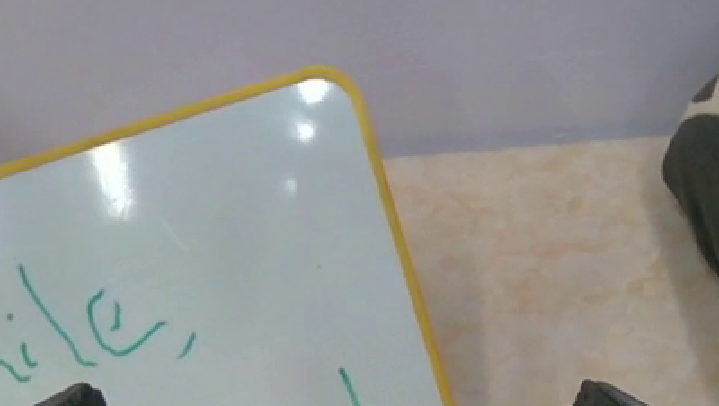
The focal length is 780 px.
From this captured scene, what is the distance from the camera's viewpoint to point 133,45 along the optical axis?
0.725m

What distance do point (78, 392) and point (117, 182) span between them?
31.5cm

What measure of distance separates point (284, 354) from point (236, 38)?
0.358m

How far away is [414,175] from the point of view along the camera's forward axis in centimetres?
74.3

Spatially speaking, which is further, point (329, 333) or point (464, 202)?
point (464, 202)

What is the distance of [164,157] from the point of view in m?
0.430

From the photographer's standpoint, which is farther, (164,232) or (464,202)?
(464,202)

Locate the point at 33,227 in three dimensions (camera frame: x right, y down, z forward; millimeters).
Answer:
(-181, 14, 432)

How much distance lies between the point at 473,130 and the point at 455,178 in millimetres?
54

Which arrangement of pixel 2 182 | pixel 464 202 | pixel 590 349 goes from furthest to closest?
pixel 464 202 > pixel 590 349 > pixel 2 182

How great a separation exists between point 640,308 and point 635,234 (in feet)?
0.255

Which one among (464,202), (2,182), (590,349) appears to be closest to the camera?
(2,182)

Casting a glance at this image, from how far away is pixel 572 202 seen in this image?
67.9 centimetres

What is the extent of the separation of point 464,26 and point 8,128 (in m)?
0.471

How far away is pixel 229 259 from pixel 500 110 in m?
0.376

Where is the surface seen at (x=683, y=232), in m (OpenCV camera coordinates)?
(0.263, 0.025, 0.631)

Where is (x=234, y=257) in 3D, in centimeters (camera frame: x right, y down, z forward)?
(-7.0, 3.1, 43.8)

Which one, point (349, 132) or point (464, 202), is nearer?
point (349, 132)

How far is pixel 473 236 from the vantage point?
671mm

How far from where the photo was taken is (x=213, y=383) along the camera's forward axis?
446 millimetres

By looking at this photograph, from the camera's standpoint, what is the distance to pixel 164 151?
0.429 metres

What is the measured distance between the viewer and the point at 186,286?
439 millimetres

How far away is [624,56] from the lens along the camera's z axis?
683mm
